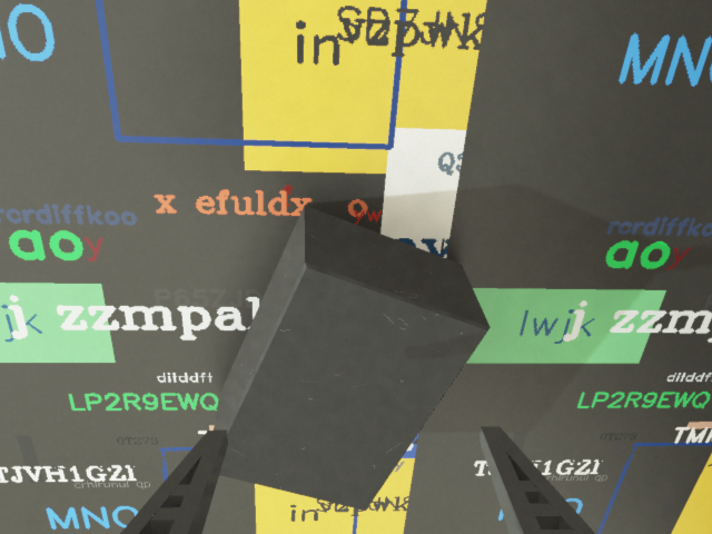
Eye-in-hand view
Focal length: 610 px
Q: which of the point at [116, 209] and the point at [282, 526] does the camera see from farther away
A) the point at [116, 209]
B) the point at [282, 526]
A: B
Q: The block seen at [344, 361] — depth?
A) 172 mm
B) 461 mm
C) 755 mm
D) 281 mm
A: A
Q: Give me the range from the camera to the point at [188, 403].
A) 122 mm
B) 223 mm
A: B
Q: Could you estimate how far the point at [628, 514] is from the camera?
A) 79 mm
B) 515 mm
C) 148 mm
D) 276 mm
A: D
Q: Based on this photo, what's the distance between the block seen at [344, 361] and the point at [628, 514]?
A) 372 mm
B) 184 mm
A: B
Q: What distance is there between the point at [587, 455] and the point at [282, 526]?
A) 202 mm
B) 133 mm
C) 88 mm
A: B
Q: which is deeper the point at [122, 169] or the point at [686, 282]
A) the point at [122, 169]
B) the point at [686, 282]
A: B
